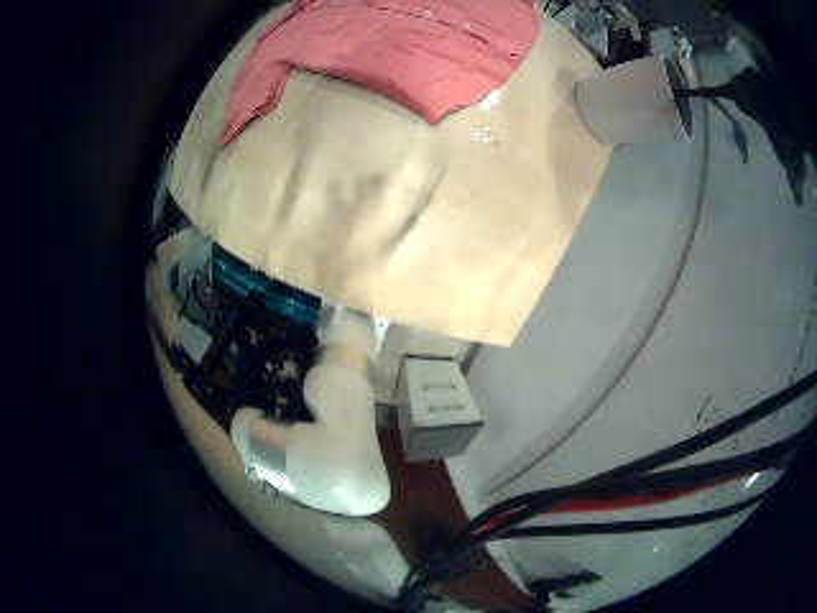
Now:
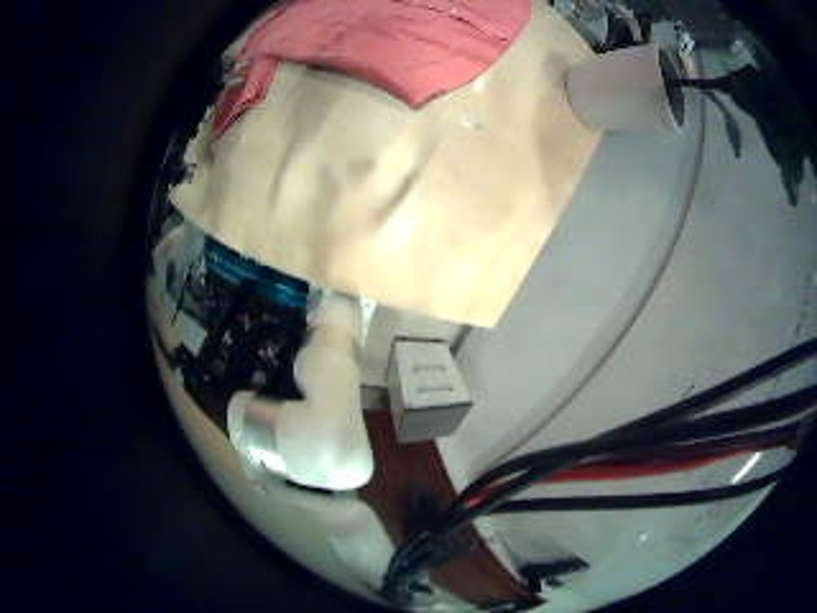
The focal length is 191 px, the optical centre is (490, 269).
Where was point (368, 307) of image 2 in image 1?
[382, 326]
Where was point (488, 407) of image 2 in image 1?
[500, 426]
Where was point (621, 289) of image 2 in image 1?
[637, 304]
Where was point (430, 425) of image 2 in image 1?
[439, 444]
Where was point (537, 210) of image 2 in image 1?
[553, 227]
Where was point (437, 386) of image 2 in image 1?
[447, 405]
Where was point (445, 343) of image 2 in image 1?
[455, 361]
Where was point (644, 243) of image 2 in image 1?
[658, 256]
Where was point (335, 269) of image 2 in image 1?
[348, 286]
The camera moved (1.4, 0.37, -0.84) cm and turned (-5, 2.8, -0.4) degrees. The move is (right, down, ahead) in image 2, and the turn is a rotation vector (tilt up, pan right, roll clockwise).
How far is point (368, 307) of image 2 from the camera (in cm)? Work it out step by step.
Same point in image 1: (382, 326)
Lens distortion: too large to triangulate
Depth ≈ 33.0 cm
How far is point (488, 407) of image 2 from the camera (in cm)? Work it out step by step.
Same point in image 1: (500, 426)
Lens distortion: too large to triangulate
Depth ≈ 95.9 cm
